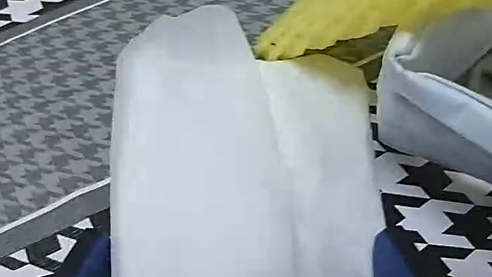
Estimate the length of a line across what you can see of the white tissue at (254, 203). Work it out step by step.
Actual size: about 7.7 cm
Edge pixels: (112, 208), (378, 200)
Size in pixels = sqrt((378 - 112)^2 + (208 - 200)^2) = 266 px
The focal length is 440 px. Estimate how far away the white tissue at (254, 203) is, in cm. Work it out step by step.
Depth = focal length * actual size / size in pixels = 440 * 7.7 / 266 = 12.7 cm
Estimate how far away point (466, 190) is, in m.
0.134
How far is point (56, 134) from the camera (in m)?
0.153
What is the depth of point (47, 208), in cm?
13.3
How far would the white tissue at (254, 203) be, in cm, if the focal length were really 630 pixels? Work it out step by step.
Depth = focal length * actual size / size in pixels = 630 * 7.7 / 266 = 18.2 cm
